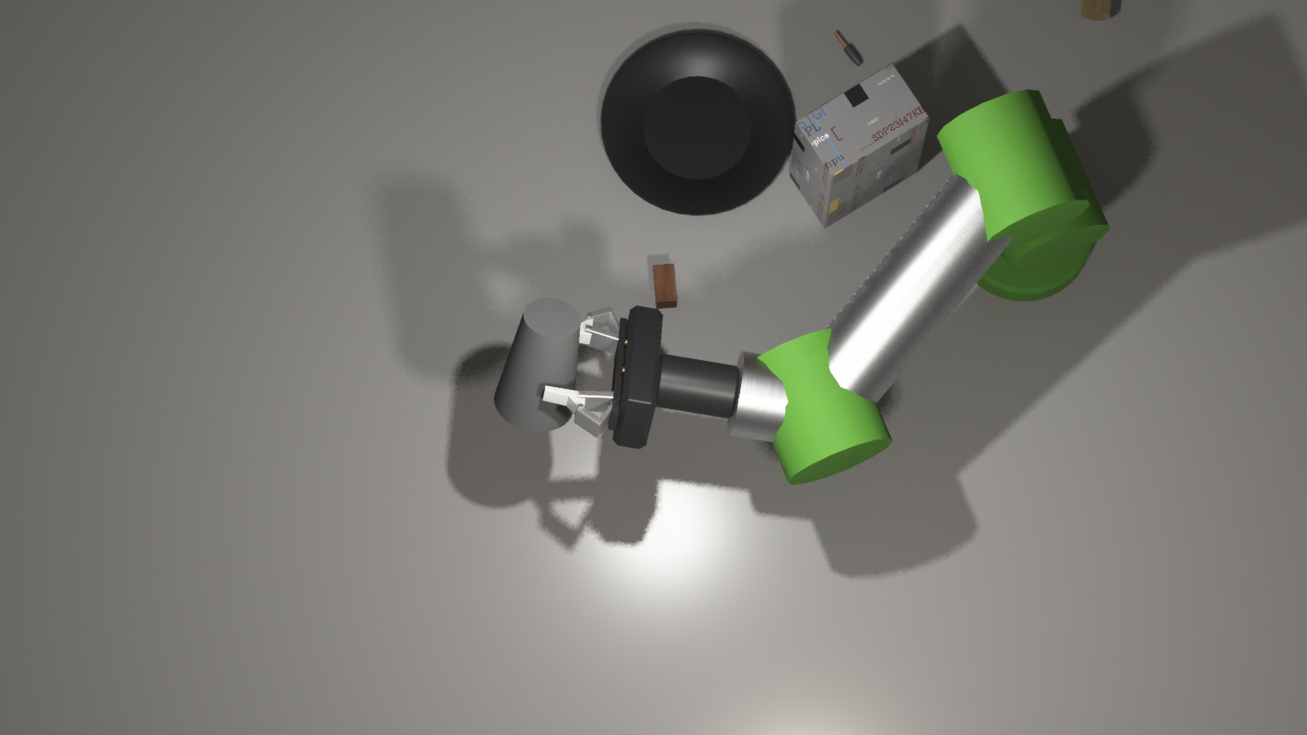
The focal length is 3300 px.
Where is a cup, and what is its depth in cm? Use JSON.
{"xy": [540, 366], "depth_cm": 271.8}
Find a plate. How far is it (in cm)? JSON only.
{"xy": [697, 123], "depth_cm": 300.6}
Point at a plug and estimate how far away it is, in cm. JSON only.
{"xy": [849, 50], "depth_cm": 301.7}
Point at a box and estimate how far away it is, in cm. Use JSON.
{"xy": [858, 145], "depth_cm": 283.2}
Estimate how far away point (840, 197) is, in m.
2.912
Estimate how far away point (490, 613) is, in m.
2.907
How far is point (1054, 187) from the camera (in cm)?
269.2
